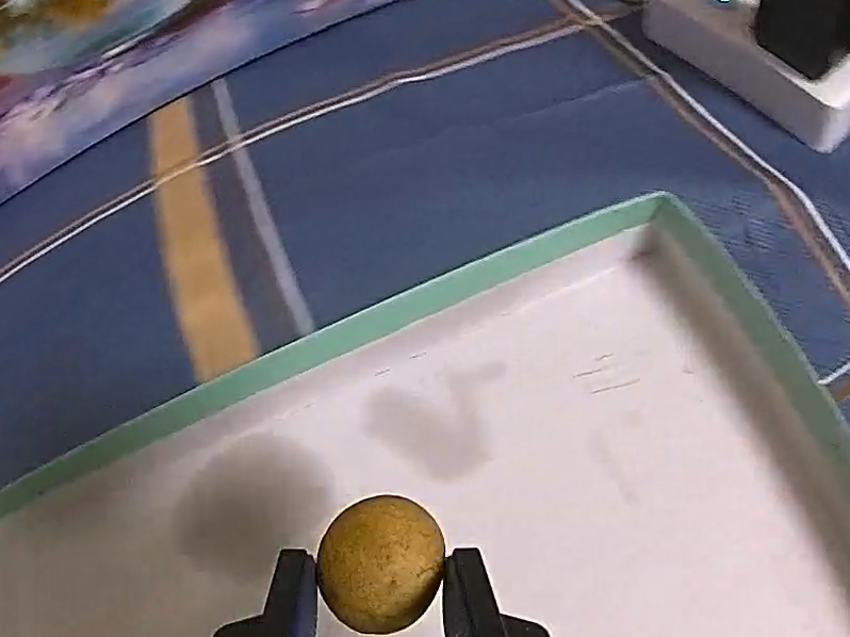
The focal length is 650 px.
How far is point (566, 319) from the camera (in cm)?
22.0
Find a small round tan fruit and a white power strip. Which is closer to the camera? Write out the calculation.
Small round tan fruit: pixel (381, 565), depth: about 11.6 cm
White power strip: pixel (749, 43), depth: about 22.5 cm
Depths: 11.6 < 22.5
Closer: small round tan fruit
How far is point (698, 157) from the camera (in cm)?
23.5
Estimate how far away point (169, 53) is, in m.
0.319
